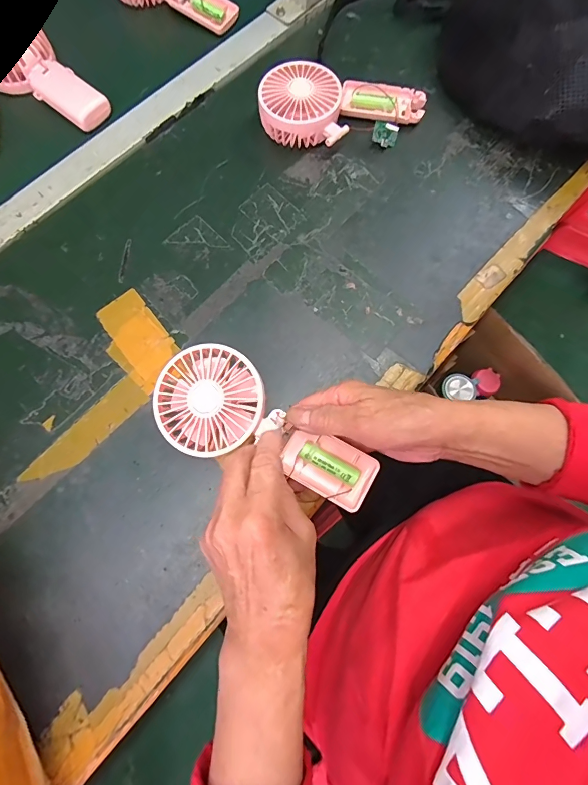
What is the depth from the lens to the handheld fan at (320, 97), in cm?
44.0
